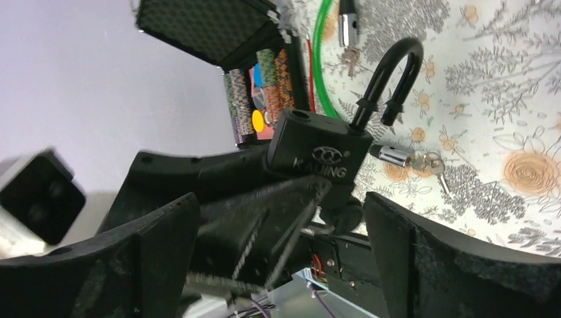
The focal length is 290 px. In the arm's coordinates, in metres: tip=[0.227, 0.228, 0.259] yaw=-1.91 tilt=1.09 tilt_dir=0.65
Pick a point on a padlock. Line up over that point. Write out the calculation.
Padlock: pixel (321, 155)
Going straight down, the gripper lands at: (282, 197)
Offset right in the picture ≈ 0.001 m
Offset up in the picture ≈ 0.019 m
Picture right, in the arm's axes = (cos(yaw), sin(yaw)) = (cos(-1.91), sin(-1.91)) = (-0.333, -0.943)
Picture up, in the arm's axes = (-sin(yaw), cos(yaw)) = (0.943, -0.333)
Move = offset right * picture right + offset up * picture up = 0.001 * (-0.333, -0.943) + 0.019 * (0.943, -0.333) = (0.018, -0.007) m
Target = tip + move = (0.227, 0.228) + (0.018, -0.007) = (0.245, 0.221) m
Length of the move = sqrt(0.018^2 + (-0.007)^2) = 0.019 m
Already lined up (within 0.02 m)? 0.019 < 0.02, so yes
